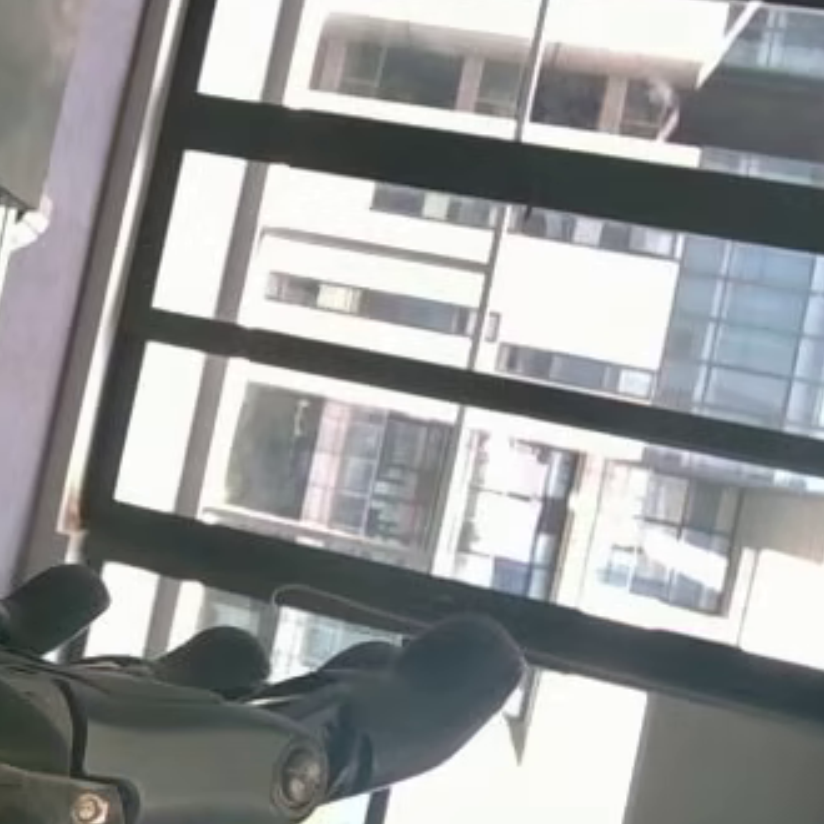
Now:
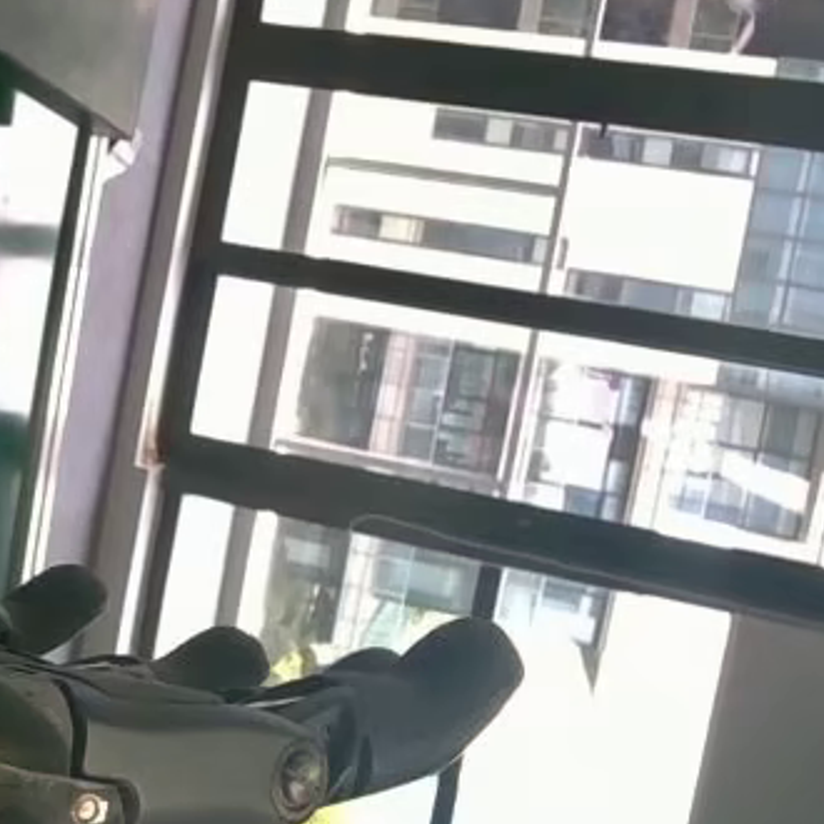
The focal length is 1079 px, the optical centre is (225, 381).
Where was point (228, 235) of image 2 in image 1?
[159, 302]
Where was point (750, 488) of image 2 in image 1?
[672, 564]
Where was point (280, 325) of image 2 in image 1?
[211, 393]
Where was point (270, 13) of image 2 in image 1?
[207, 85]
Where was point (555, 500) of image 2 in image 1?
[484, 572]
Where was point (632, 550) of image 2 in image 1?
[555, 627]
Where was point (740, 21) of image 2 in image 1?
[664, 111]
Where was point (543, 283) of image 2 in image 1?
[471, 358]
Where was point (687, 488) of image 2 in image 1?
[614, 562]
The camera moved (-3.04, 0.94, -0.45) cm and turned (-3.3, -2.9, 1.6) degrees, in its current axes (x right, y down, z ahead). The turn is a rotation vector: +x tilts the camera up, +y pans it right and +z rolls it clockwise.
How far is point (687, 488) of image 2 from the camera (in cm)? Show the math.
In image 1: (614, 562)
Lens distortion: small
Without the rotation = (614, 562) rotated by (3.3, 2.9, -1.6) degrees = (678, 490)
Shift in x = 678 - 687 = -9 px, too small to triangulate
Estimated depth ~ 181.6 cm
